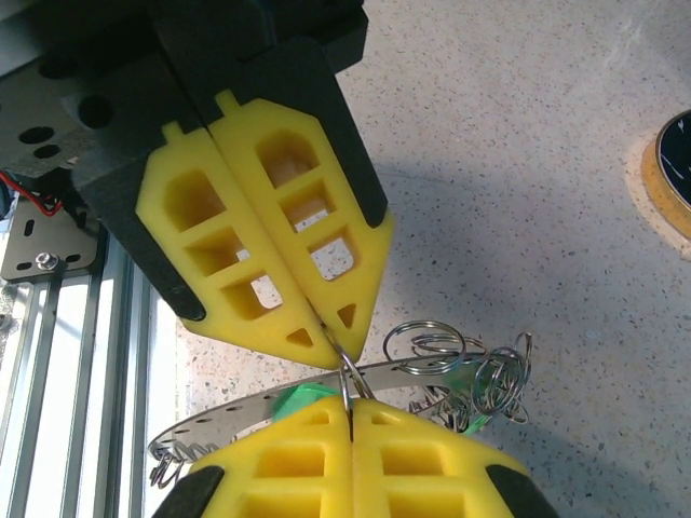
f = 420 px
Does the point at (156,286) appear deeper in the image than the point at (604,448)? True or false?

False.

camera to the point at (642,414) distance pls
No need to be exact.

About 0.26 meters.

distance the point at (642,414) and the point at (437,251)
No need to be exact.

About 0.17 meters.

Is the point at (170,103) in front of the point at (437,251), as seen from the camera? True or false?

True.

